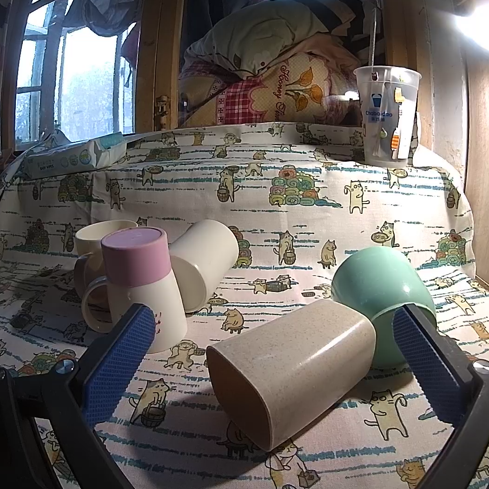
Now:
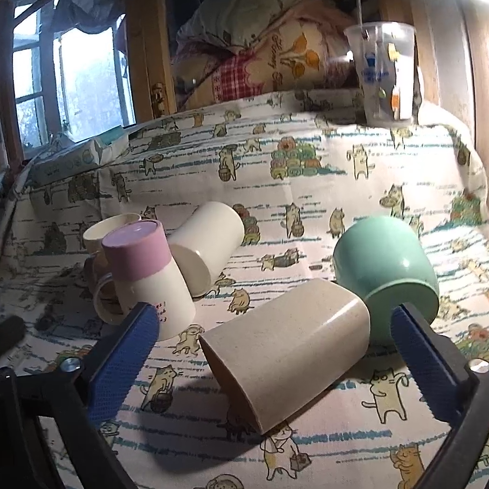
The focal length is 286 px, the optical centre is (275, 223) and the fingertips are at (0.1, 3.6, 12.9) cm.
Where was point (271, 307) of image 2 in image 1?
[281, 322]
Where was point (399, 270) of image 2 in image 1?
[401, 295]
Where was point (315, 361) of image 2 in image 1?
[329, 376]
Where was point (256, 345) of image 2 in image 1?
[271, 357]
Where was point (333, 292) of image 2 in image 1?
[342, 311]
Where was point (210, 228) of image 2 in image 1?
[209, 245]
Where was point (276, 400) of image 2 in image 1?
[290, 414]
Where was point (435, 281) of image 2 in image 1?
[434, 307]
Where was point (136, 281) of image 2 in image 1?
[134, 287]
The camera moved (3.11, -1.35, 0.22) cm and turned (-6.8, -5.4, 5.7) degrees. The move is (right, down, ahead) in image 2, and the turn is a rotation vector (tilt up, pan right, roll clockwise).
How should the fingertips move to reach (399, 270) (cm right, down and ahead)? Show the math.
Same point in image 1: (401, 295)
Lens distortion: too large to triangulate
Depth by eye ≈ 19.5 cm
Right of the camera ≈ 9.1 cm
Down from the camera ≈ 3.5 cm
From the fingertips = (right, down, depth) − fingertips = (9.1, 3.5, 19.5) − (0.1, 3.6, 12.9) = (9.0, -0.1, 6.6) cm
Between the fingers? no
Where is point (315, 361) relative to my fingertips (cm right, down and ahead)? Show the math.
Same point in image 1: (329, 376)
Lens distortion: too large to triangulate
Depth by eye ≈ 15.7 cm
Right of the camera ≈ 2.4 cm
Down from the camera ≈ 8.4 cm
From the fingertips = (right, down, depth) − fingertips = (2.4, 8.4, 15.7) − (0.1, 3.6, 12.9) = (2.3, 4.8, 2.8) cm
Between the fingers? no
